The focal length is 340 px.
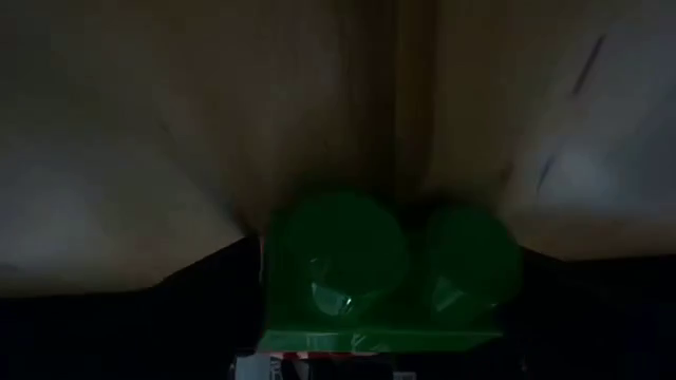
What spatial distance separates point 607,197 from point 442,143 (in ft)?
0.187

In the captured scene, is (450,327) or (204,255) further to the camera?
(204,255)

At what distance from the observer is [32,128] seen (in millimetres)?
62

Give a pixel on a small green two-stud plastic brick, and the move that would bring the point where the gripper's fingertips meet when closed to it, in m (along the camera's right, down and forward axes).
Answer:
(386, 268), offset (-0.002, -0.004, -0.043)

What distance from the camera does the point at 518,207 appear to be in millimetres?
95

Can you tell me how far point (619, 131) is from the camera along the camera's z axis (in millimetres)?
67

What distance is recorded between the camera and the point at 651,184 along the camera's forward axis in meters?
0.086

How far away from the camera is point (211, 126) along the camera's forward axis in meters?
0.063

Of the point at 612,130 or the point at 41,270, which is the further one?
the point at 41,270

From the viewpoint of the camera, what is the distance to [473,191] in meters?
0.086

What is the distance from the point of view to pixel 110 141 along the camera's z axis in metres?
0.066

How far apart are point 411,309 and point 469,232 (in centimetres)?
2.2

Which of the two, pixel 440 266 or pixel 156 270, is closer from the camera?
pixel 440 266

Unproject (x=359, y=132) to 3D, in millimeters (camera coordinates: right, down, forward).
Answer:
(4, -11, 66)

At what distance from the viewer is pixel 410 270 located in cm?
8.0

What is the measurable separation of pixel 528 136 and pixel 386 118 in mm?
30

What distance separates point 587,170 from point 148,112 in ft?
0.306

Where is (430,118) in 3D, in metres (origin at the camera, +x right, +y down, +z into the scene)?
(0.016, -0.013, 0.063)
